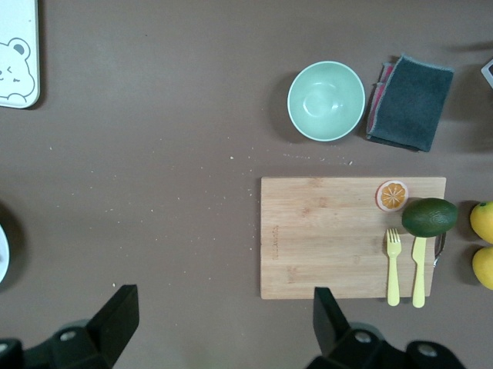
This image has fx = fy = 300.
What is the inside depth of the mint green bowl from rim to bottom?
3.7 cm
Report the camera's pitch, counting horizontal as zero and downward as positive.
78°
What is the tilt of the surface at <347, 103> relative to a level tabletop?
50°
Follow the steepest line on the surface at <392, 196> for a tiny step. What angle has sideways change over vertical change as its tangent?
89°
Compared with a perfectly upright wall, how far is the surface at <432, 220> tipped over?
74°
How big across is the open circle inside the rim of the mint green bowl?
10.9 cm
